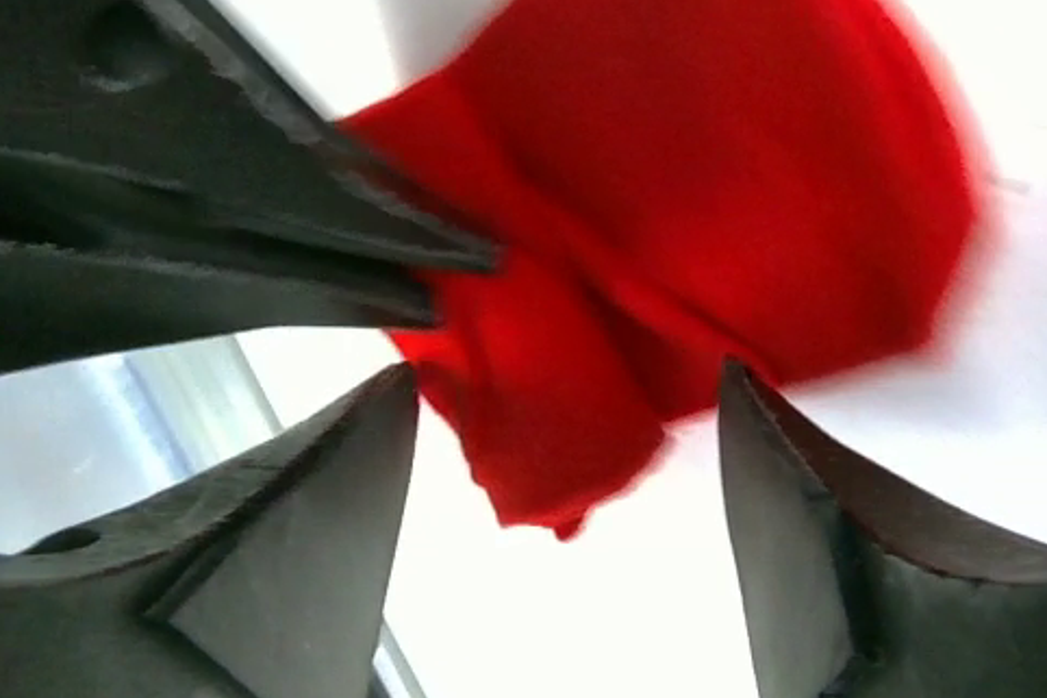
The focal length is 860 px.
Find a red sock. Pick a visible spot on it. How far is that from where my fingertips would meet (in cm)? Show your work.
Where the fingertips would meet: pixel (564, 384), depth ≈ 14.9 cm
Red sock: pixel (730, 175), depth ≈ 13.1 cm
Ahead = object depth - fingertip depth = 13.1 - 14.9 = -1.8 cm
Right of the fingertips ≈ 2.6 cm
Down from the fingertips ≈ -3.4 cm
Distance = √(ahead² + right² + down²) = √((-1.8)² + 2.6² + (-3.4)²) = 4.6 cm
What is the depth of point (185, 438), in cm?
29.5
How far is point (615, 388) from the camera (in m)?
0.146
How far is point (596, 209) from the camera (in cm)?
14.4
